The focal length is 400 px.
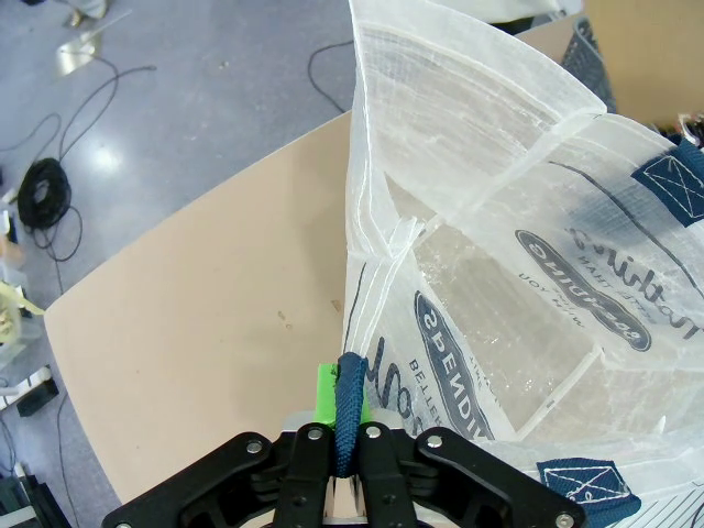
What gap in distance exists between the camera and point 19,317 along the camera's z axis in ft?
4.195

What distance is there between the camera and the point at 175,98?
4.854 feet

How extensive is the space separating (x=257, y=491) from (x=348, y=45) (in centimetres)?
166.5

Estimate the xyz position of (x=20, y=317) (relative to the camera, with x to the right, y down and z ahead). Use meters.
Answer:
(-1.419, 0.209, 1.293)

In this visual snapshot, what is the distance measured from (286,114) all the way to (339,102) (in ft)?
0.664

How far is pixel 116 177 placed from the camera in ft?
4.744

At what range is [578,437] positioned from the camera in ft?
1.101

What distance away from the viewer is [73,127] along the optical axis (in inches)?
60.24

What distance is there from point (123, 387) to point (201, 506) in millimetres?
412

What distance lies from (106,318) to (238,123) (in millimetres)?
1184

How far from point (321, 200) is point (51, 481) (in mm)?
1945

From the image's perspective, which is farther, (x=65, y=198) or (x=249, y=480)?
(x=65, y=198)

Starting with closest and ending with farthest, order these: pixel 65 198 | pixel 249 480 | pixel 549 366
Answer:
pixel 249 480 < pixel 549 366 < pixel 65 198

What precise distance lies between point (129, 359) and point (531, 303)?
0.449 m

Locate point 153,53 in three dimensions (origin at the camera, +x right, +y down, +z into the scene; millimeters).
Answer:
(-935, -1024, 1548)

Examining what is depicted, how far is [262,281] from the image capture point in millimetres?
413

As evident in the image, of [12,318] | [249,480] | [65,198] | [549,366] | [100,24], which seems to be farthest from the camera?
[100,24]

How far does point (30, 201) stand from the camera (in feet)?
4.815

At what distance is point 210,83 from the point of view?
4.836 ft

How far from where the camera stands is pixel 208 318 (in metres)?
0.412

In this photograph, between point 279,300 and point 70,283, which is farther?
point 70,283

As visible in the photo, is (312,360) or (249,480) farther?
(312,360)

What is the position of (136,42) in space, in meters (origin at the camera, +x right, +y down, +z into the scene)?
(-1.071, -1.138, 1.581)
